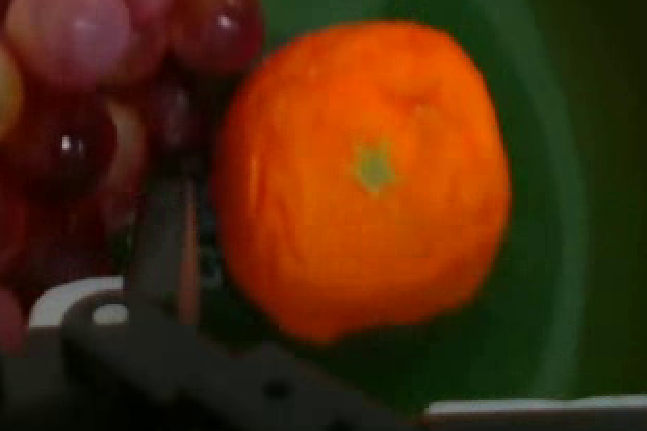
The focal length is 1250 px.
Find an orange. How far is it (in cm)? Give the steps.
Position in the image: (360, 184)
Endpoints: (325, 30), (390, 323)
Span in pixels = sqrt((390 - 325)^2 + (323 - 30)^2) = 300 px
True span ≈ 5.7 cm
Depth = focal length * true span / span in pixels = 1250 * 5.7 / 300 = 23.8 cm
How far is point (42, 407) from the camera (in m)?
0.127
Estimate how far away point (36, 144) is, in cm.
21.4
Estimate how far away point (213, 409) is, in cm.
11.2
